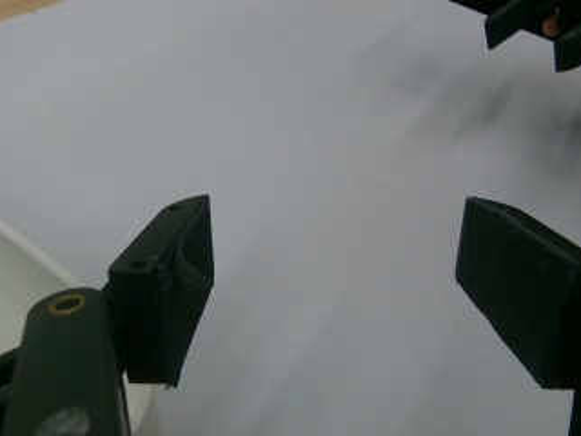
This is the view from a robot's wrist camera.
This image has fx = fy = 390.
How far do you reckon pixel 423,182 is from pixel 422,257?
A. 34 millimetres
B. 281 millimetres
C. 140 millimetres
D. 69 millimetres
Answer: D
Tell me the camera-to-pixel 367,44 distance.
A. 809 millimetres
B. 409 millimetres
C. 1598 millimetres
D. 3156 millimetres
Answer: B
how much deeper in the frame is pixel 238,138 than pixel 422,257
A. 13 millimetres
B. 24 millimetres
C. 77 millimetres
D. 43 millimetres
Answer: D
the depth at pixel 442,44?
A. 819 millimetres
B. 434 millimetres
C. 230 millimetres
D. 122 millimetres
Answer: B
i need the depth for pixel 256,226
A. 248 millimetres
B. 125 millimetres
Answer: A
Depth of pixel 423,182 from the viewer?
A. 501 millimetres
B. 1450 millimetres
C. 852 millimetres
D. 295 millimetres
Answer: D
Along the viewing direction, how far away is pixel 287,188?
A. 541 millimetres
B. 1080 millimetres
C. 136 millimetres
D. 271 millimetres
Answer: D
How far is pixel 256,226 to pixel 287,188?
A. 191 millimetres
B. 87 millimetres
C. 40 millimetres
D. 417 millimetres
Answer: C
